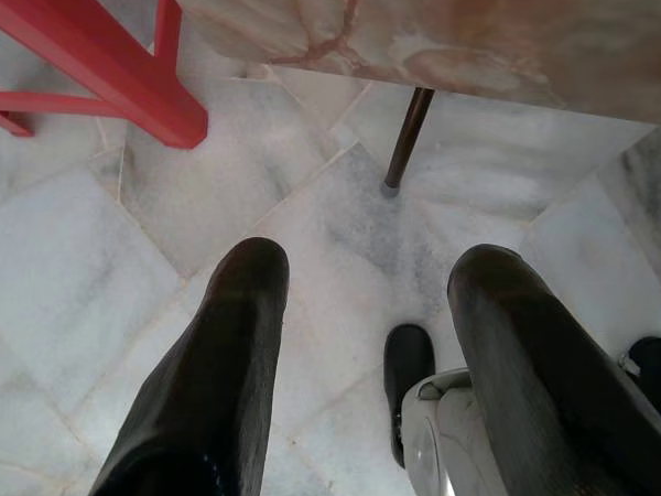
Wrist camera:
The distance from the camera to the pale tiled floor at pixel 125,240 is 28 inches.
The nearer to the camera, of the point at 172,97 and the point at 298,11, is the point at 298,11.
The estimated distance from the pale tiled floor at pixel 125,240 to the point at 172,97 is 9 inches.
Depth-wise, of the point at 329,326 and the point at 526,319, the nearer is the point at 526,319.
